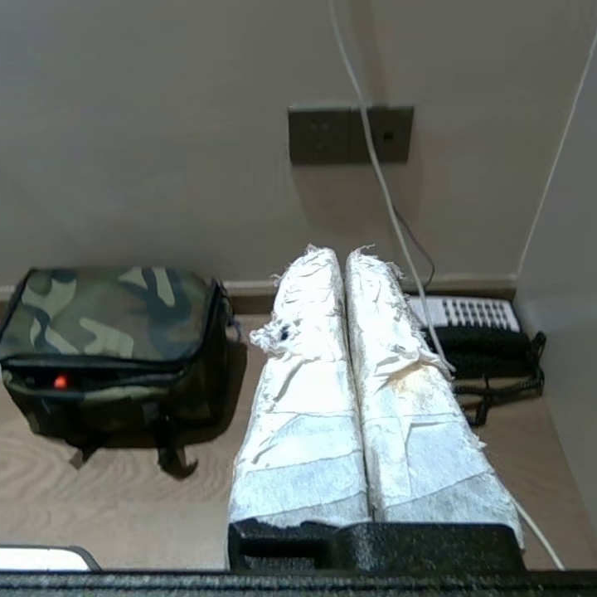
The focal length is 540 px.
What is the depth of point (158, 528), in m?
0.747
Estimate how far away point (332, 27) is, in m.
0.665
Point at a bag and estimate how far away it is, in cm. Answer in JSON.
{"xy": [110, 347], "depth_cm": 76.0}
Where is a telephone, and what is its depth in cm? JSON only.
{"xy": [493, 353], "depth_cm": 87.9}
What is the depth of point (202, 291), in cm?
82.8
